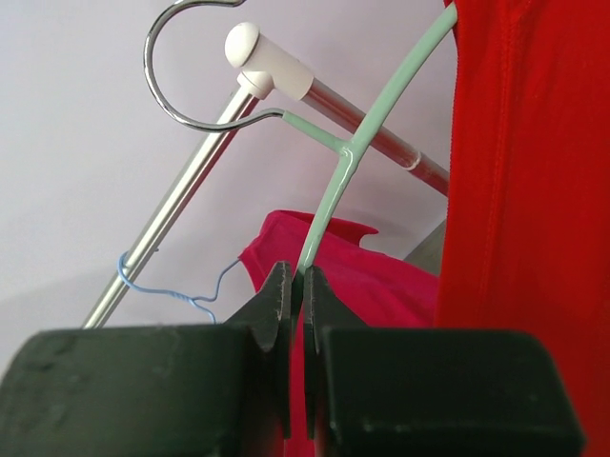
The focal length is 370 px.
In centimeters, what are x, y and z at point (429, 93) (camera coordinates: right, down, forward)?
(19.8, -21.7, 59.9)

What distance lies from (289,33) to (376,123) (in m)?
0.431

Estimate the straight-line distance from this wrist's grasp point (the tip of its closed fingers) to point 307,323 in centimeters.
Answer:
6.3

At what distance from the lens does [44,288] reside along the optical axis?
638 millimetres

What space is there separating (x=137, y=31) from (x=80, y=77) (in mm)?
94

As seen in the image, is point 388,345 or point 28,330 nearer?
point 388,345

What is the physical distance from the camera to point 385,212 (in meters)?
0.729

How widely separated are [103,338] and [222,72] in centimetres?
52.7

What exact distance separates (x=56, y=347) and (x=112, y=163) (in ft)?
1.890

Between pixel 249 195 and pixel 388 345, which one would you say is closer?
pixel 388 345

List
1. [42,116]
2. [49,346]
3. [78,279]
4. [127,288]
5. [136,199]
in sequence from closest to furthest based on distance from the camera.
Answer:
[49,346] → [127,288] → [42,116] → [136,199] → [78,279]

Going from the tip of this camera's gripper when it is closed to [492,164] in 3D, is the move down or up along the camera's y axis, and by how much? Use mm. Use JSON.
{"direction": "up", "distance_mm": 41}

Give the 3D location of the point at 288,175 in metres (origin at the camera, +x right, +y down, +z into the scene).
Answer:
(-0.030, -0.088, 0.624)

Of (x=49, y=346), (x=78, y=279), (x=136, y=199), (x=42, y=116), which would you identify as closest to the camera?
(x=49, y=346)

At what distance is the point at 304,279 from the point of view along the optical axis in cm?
12.3

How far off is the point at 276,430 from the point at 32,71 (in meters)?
0.551

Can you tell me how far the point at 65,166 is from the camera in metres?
0.524

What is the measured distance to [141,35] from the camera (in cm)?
45.6

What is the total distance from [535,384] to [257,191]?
61.0 cm

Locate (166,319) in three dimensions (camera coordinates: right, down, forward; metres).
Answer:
(-0.285, 0.186, 0.757)

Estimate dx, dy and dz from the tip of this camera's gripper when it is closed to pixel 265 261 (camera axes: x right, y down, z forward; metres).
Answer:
(-0.050, 0.025, 0.329)

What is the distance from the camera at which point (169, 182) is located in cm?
57.8

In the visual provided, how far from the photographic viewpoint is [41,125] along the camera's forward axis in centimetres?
48.5

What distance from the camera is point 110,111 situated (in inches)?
19.54

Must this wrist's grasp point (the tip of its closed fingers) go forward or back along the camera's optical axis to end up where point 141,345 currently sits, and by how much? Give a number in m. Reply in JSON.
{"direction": "back", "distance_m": 0.116}

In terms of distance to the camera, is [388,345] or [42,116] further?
[42,116]

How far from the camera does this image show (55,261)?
611 mm
